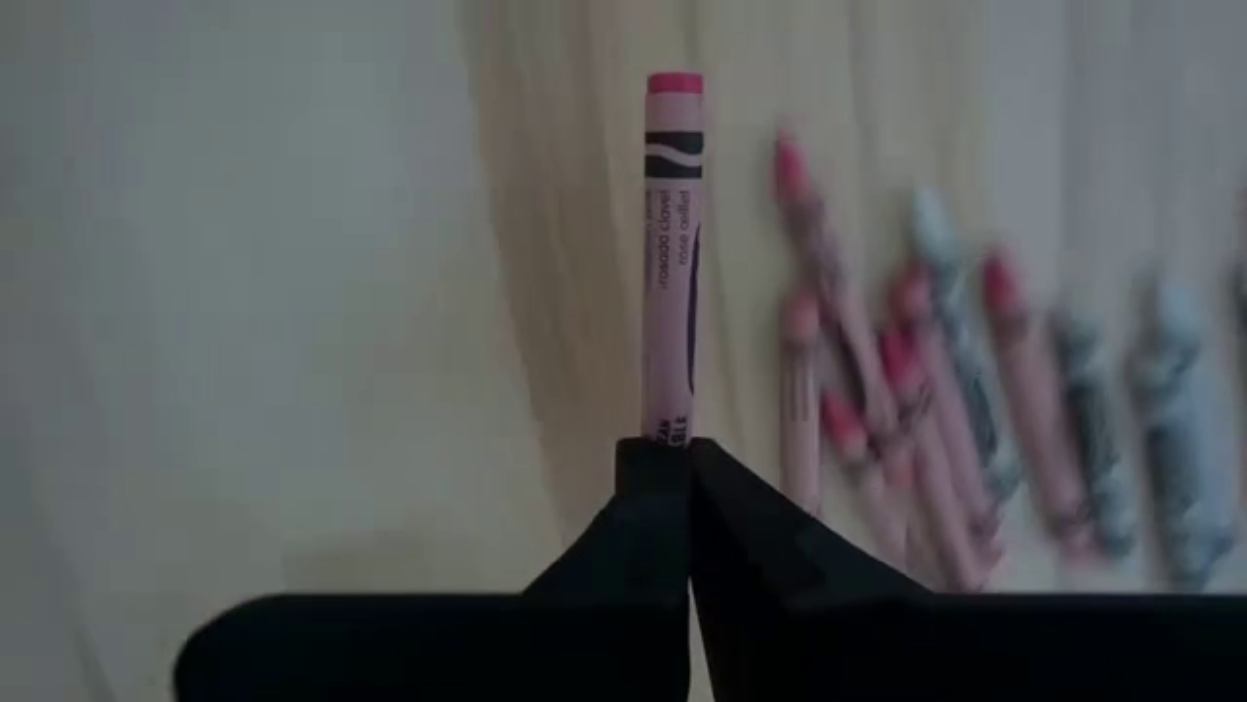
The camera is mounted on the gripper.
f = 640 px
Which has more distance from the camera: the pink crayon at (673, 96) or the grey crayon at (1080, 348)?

The grey crayon

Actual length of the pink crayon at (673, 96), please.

55 millimeters

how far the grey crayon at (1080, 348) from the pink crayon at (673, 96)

146 millimeters

